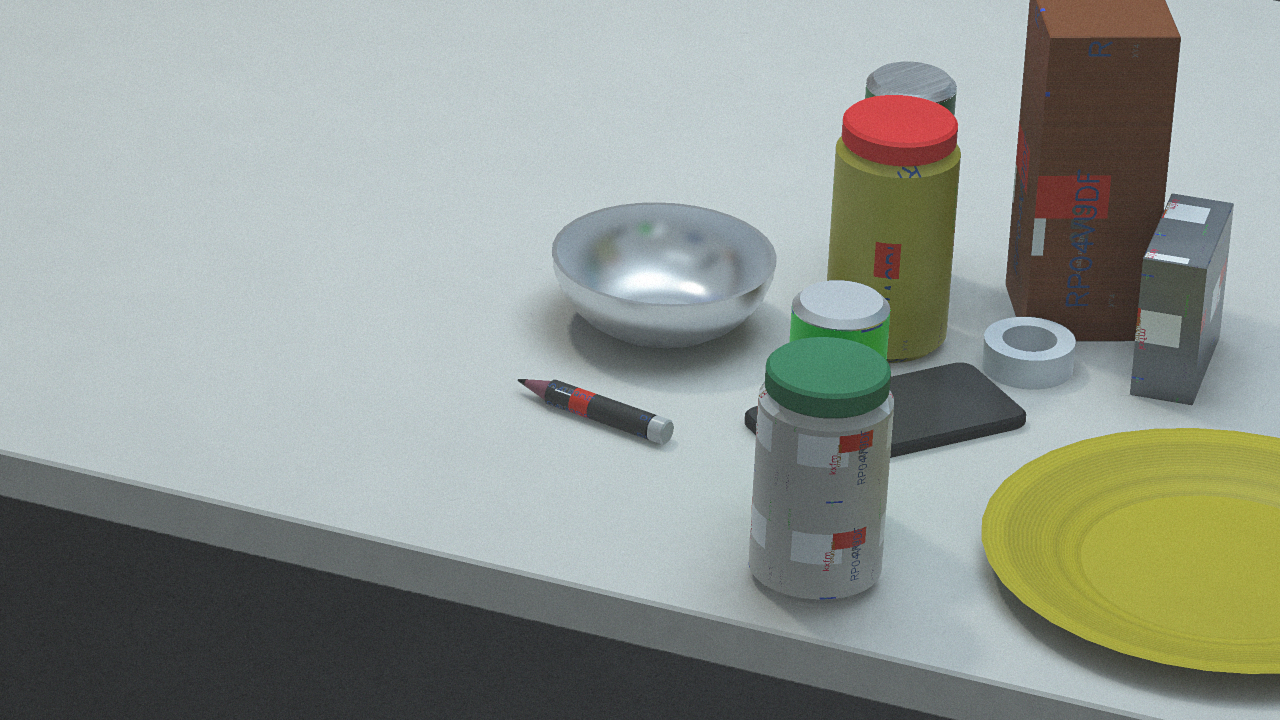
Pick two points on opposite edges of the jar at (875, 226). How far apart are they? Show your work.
True span ≈ 7.1 cm
Endpoints: (831, 224), (954, 232)
Span in the image = √((954 − 831)² + (232 − 224)²) = 123 px
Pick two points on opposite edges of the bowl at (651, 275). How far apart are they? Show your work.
True span ≈ 13.2 cm
Endpoints: (555, 275), (773, 275)
Span in the image = 773 − 555 = 218 px
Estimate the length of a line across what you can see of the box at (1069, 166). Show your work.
True span ≈ 9.3 cm
Endpoints: (1016, 162), (1167, 174)
Span in the image = √((1167 − 1016)² + (174 − 162)²) = 151 px
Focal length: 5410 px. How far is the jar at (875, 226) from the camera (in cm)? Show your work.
Distance from the camera = focal length × true span / span in the image = 5410 × 7.1 / 123 = 312.3 cm
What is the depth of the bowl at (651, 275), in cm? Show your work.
Distance from the camera = focal length × true span / span in the image = 5410 × 13.2 / 218 = 327.6 cm
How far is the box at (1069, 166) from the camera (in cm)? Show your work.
Distance from the camera = focal length × true span / span in the image = 5410 × 9.3 / 151 = 333.2 cm
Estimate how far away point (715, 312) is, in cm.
309.6
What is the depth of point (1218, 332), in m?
3.17
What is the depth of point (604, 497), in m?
2.98
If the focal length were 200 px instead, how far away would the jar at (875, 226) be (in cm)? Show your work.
Distance from the camera = focal length × true span / span in the image = 200 × 7.1 / 123 = 11.5 cm
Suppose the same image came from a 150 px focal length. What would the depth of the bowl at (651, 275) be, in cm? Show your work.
Distance from the camera = focal length × true span / span in the image = 150 × 13.2 / 218 = 9.1 cm
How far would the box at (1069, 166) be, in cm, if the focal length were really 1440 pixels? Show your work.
Distance from the camera = focal length × true span / span in the image = 1440 × 9.3 / 151 = 88.7 cm
